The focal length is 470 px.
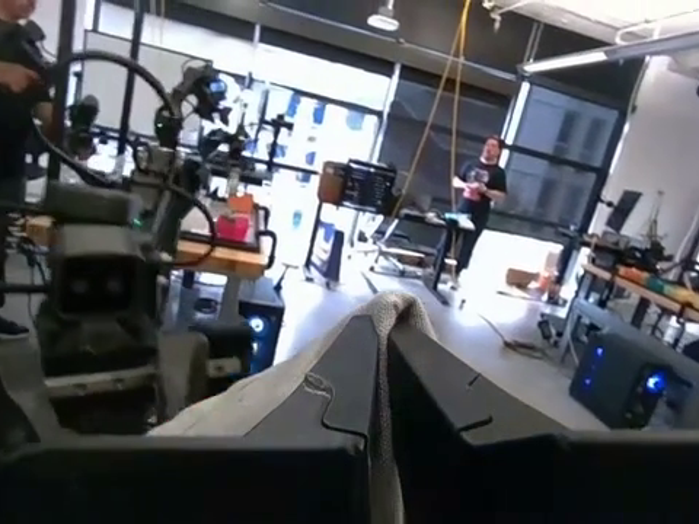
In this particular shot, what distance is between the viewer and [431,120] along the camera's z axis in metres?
4.75

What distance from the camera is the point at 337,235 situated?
4373 millimetres

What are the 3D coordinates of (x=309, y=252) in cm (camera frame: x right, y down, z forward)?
(-38.2, -9.1, 450.1)

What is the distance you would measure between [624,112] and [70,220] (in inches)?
229.50

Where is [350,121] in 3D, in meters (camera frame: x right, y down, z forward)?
(0.006, -1.388, 4.657)

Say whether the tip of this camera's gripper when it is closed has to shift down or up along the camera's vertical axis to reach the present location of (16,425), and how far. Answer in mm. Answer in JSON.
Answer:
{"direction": "down", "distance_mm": 60}

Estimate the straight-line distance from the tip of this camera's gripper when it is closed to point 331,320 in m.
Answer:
3.43

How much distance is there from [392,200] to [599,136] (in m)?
2.56

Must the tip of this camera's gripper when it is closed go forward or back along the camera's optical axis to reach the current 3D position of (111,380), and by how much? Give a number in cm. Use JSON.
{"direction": "forward", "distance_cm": 15.8}

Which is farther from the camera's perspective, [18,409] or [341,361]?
[18,409]

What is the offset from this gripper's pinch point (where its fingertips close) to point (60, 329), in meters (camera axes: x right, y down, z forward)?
(-0.173, 0.021, 0.155)

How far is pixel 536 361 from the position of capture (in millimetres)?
3735

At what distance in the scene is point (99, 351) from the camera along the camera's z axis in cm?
26.6

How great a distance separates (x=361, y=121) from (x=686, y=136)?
331.4cm

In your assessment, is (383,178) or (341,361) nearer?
(341,361)

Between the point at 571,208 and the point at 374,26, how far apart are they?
285.3 cm

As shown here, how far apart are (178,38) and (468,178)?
311.4 centimetres

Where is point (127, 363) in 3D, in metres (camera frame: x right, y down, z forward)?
(-0.131, 0.060, 0.276)

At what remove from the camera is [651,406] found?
289.9 cm

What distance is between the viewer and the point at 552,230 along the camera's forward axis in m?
5.26

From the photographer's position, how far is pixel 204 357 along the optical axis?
0.940 feet

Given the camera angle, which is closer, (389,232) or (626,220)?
(626,220)

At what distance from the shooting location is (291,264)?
4.50 m

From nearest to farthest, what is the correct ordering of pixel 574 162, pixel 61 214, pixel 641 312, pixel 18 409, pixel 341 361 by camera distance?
pixel 341 361
pixel 18 409
pixel 61 214
pixel 641 312
pixel 574 162

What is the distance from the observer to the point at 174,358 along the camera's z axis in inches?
10.48

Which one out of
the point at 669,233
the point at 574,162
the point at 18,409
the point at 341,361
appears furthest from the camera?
the point at 574,162

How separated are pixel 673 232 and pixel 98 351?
5.27 m
